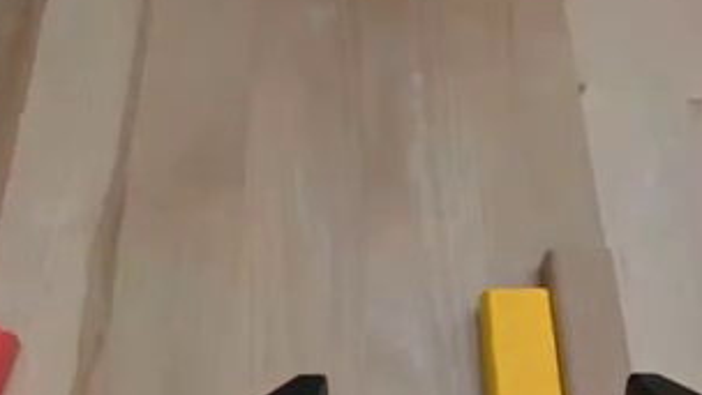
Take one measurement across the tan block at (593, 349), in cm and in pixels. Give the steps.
Physical size ≈ 2.2 cm
Opposite edges: (564, 355), (626, 344)
Size in pixels = √((626 − 564)² + (355 − 344)²) = 63 px
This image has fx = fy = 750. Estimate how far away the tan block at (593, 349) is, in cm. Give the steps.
Depth = focal length × physical size ÷ size in pixels = 750 × 2.2 ÷ 63 = 26.2 cm
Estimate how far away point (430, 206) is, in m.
0.294
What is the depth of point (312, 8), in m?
0.336
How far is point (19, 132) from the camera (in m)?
0.302
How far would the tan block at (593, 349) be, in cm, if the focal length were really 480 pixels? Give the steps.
Depth = focal length × physical size ÷ size in pixels = 480 × 2.2 ÷ 63 = 16.8 cm
